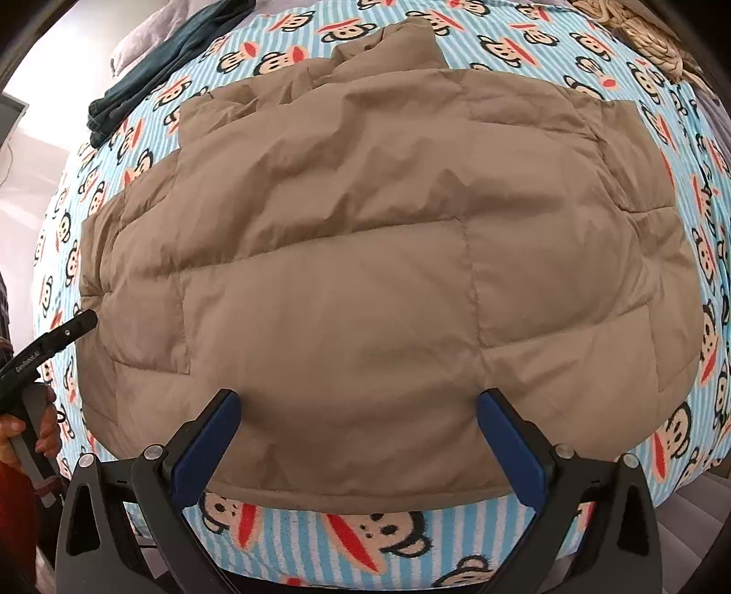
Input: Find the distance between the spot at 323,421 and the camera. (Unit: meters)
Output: 0.115 meters.
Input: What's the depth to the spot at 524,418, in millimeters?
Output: 102 millimeters.
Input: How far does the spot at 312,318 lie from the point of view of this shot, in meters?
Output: 0.114 meters.
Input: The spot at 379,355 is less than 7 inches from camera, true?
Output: Yes.
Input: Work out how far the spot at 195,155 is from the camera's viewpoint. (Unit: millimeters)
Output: 140 millimeters.
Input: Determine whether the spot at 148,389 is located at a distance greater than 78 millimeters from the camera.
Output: Yes.
